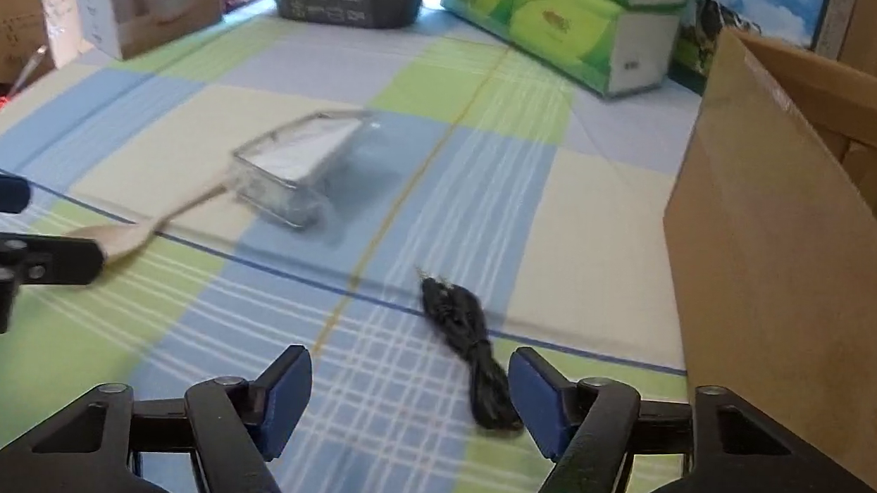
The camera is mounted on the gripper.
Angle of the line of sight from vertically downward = 47°
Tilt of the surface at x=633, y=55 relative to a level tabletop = 89°
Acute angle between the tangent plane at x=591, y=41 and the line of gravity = 1°
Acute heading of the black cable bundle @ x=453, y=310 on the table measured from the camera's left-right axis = 69°
